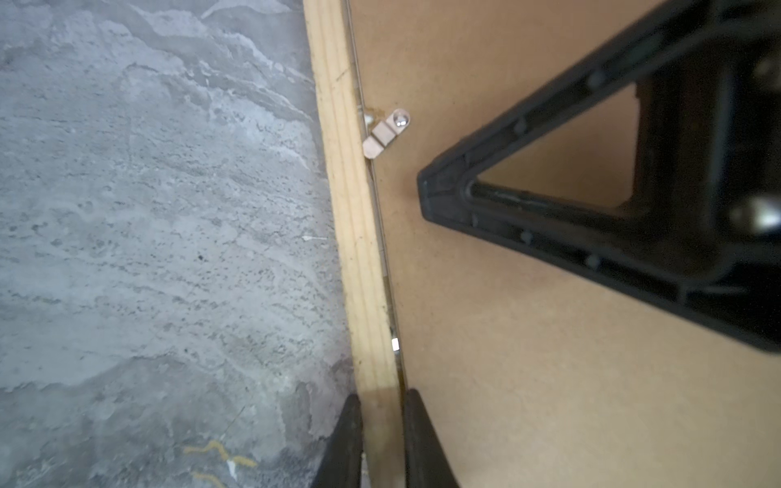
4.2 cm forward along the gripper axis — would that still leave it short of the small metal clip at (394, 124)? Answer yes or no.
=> yes
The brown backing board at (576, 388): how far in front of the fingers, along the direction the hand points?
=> 0.9 cm
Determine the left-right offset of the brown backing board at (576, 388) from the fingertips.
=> right by 7.4 cm
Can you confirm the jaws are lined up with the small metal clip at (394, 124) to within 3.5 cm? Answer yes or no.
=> no
